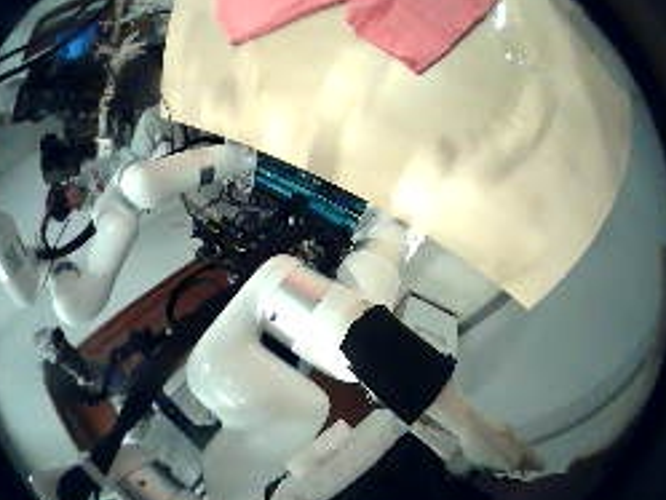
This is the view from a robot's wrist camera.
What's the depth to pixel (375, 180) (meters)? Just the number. 0.356
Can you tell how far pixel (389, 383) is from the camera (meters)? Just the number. 0.129
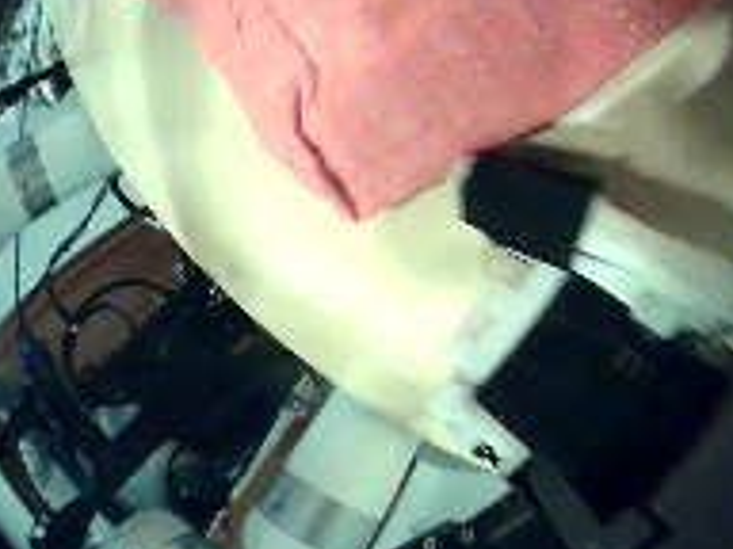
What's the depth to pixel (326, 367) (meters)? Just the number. 0.206
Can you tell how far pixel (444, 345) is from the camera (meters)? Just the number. 0.110
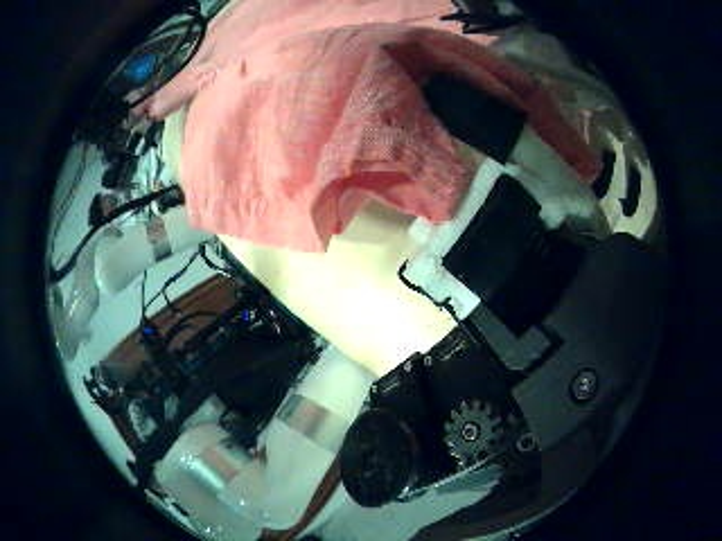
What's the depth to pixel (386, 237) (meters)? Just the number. 0.124
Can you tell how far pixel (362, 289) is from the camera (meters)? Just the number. 0.157
